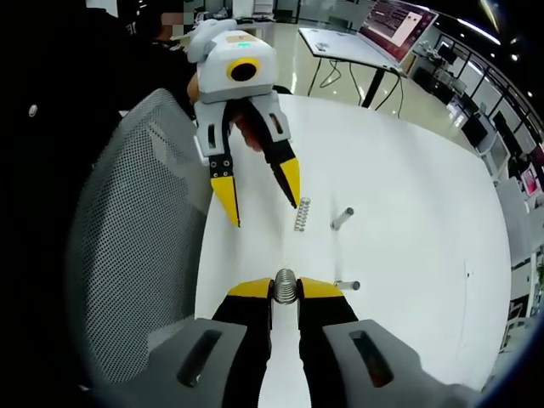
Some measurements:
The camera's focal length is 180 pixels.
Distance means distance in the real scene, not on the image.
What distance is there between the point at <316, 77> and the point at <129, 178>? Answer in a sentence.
It comes to 224.5 cm.
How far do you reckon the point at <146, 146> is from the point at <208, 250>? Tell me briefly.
Estimated: 16.9 cm.
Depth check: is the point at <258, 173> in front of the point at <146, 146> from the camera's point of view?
No
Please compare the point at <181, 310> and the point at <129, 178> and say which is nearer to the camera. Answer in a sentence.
That would be the point at <129, 178>.
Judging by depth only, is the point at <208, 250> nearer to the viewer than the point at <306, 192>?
Yes
